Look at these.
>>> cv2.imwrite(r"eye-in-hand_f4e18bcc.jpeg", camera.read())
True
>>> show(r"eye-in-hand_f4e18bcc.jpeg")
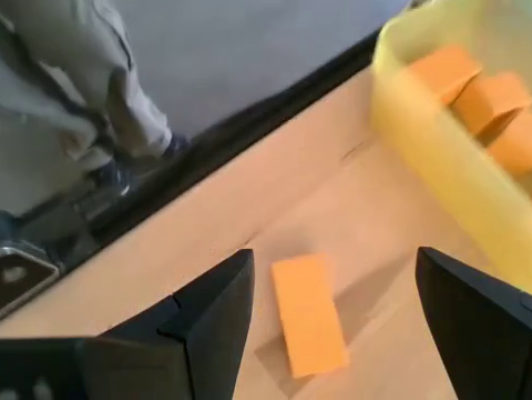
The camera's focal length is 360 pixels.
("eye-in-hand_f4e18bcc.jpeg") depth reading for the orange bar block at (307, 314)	198 mm
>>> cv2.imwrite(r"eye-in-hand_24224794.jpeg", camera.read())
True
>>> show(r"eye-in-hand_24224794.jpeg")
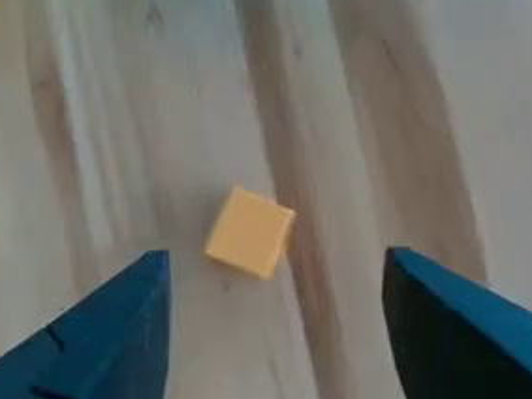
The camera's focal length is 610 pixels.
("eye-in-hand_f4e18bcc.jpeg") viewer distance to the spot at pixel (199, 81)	279 mm
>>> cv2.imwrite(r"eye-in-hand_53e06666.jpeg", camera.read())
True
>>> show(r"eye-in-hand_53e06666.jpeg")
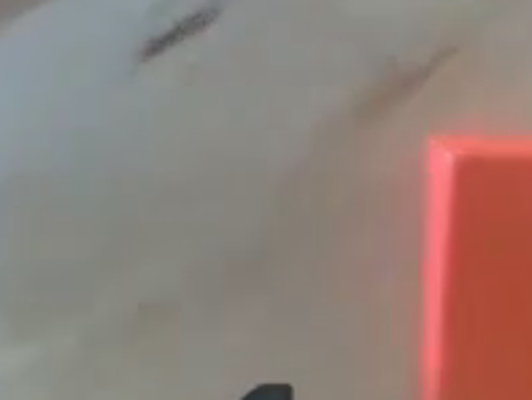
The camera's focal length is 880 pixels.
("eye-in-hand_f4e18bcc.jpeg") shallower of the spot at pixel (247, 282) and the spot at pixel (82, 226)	the spot at pixel (247, 282)
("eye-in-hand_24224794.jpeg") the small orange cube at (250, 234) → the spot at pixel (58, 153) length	103 mm
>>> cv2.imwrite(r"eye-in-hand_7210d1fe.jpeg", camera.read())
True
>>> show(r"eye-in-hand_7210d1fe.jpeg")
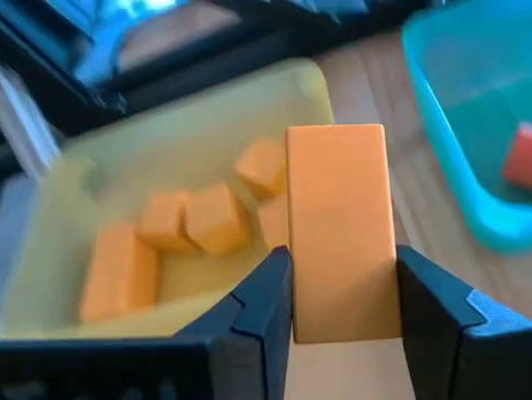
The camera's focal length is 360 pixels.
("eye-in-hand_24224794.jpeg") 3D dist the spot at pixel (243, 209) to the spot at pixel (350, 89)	83 mm
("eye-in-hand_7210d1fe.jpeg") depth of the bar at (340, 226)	99 mm
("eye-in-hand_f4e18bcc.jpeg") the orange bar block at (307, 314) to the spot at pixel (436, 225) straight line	106 mm
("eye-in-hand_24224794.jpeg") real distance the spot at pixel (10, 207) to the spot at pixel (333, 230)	153 mm
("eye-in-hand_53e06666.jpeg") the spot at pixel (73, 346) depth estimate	137 mm
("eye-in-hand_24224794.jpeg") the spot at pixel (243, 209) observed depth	256 mm
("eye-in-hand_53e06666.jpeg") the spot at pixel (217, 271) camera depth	134 mm
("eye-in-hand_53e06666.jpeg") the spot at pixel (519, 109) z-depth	128 mm
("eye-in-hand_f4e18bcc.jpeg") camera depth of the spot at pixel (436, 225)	229 mm
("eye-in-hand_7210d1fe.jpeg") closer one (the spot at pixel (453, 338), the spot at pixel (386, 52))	the spot at pixel (453, 338)
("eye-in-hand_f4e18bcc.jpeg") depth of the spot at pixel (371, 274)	219 mm
